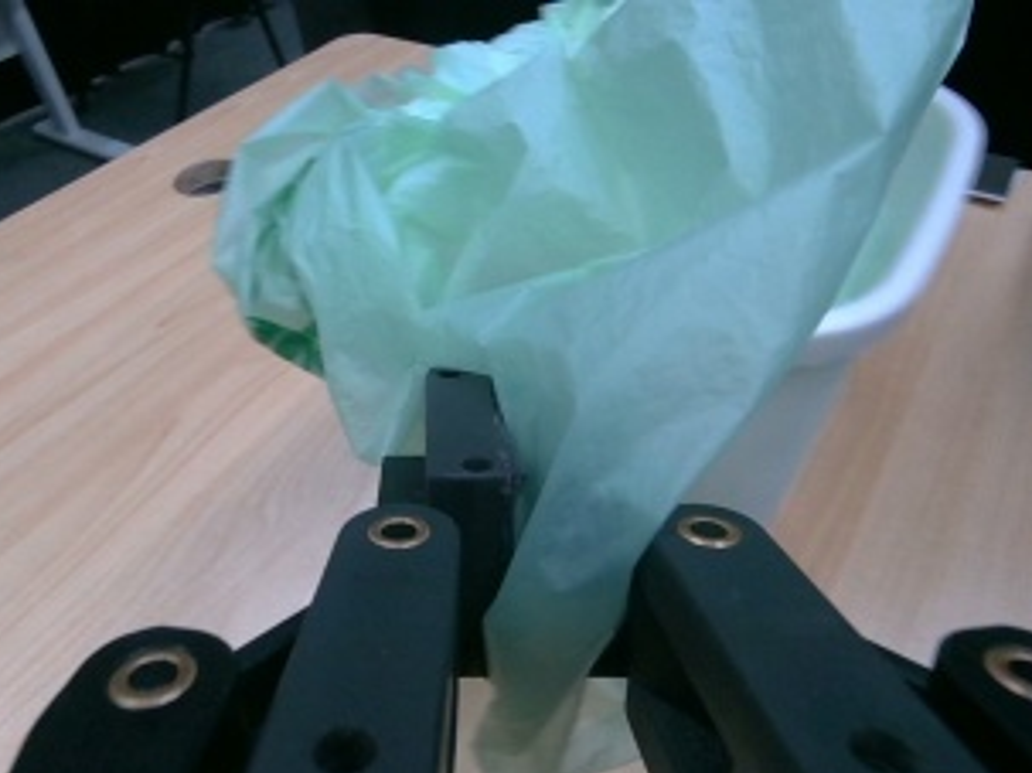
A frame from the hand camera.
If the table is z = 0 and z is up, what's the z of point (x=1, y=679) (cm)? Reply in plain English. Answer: Relative to the table, the height of point (x=1, y=679) is 0.0 cm.
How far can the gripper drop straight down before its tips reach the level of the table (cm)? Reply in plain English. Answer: To bring its tips level with the table, the hand must descend 16.0 cm.
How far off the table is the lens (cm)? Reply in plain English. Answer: The camera is 24.2 cm above the table.
